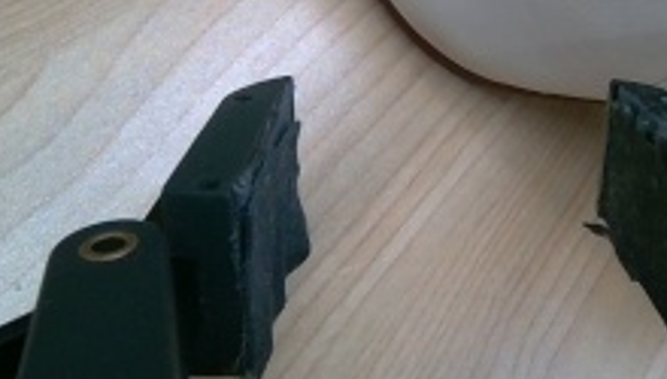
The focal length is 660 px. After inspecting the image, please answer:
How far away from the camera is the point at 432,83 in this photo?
0.161 m

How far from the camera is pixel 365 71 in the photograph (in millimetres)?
157

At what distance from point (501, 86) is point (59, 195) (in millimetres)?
107

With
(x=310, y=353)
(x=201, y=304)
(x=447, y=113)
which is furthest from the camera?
(x=447, y=113)

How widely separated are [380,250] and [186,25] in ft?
0.215

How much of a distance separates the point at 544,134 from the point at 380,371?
74 mm

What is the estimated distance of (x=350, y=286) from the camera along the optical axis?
139mm

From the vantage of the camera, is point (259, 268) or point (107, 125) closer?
point (259, 268)

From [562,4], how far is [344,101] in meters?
0.053

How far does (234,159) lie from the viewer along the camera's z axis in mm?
80

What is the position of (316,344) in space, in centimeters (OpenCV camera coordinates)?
(-0.3, 3.0, 13.4)

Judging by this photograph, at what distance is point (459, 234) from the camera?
0.150 meters

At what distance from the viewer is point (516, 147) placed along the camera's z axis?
0.163m

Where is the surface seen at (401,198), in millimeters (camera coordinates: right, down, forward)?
(16, 2, 149)

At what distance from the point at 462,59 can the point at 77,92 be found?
0.085m

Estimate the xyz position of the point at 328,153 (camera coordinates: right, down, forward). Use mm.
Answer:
(-1, -8, 147)

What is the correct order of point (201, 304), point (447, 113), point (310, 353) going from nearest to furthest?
point (201, 304), point (310, 353), point (447, 113)

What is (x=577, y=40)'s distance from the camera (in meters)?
0.131

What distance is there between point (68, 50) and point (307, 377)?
82mm

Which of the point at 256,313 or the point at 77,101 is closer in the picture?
the point at 256,313

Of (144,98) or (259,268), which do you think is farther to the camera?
(144,98)

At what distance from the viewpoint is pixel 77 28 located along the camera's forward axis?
139 mm

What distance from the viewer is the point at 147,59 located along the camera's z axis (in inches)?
5.58
